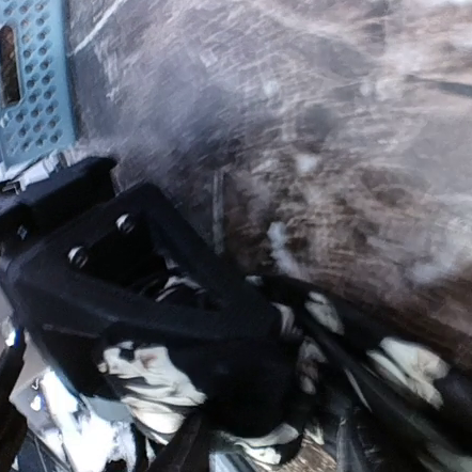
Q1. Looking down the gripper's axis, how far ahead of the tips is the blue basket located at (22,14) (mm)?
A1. 237 mm

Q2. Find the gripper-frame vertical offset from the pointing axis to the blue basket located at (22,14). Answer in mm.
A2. up by 172 mm

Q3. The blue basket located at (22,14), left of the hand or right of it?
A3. left

